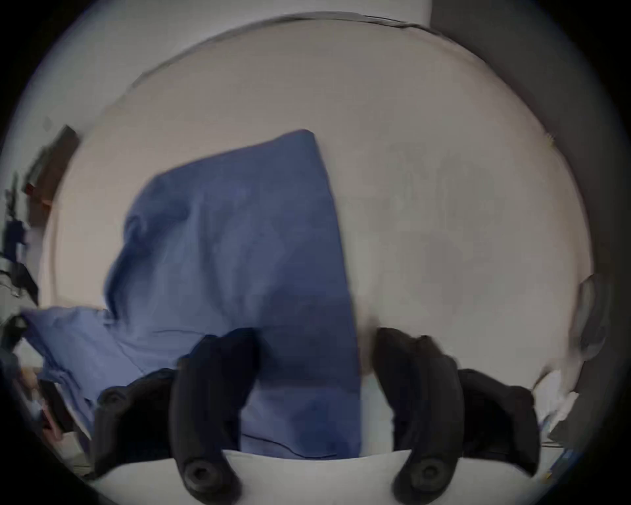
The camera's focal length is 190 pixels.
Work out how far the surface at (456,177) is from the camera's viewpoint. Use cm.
10.6 centimeters, roughly.
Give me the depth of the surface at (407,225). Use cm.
Looks like 10.2 centimeters.
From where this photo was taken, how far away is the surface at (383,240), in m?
0.101 meters.
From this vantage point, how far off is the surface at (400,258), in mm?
About 99 millimeters.
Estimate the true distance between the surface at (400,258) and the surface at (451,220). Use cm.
Looks like 4.8 centimeters.
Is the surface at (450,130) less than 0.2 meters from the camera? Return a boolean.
true
